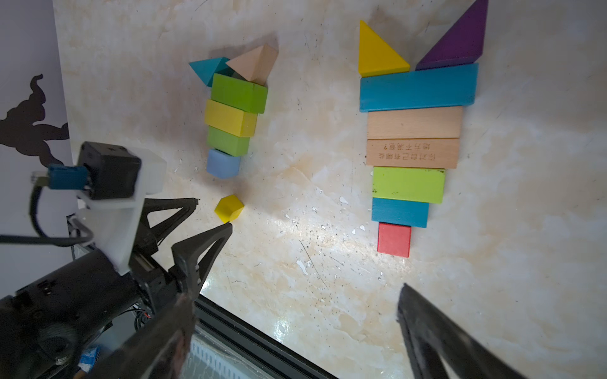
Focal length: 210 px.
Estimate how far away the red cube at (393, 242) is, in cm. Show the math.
Real size ≈ 3.0 cm
Opposite edges: (392, 255), (396, 225)
Apparent size = sqrt((396 - 392)^2 + (255 - 225)^2) = 30 px
Depth = focal length * real size / apparent size = 210 * 3.0 / 30 = 21.0 cm
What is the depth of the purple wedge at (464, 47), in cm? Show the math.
Real size ≈ 3.0 cm
Opposite edges: (447, 31), (477, 59)
Apparent size = sqrt((477 - 447)^2 + (59 - 31)^2) = 41 px
Depth = focal length * real size / apparent size = 210 * 3.0 / 41 = 15.4 cm
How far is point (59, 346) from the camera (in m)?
0.154
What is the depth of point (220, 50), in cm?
28.2
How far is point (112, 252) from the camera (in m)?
0.179
